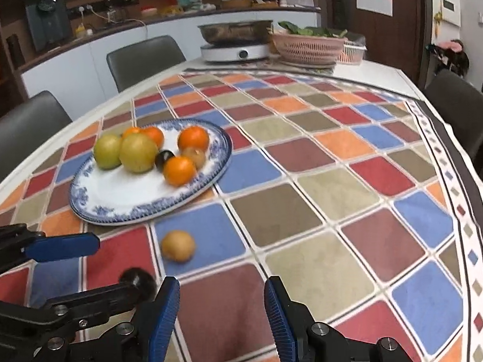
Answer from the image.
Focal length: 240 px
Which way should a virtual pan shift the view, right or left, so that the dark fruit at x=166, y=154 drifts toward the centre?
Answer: left
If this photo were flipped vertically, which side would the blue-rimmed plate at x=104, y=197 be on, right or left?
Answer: left
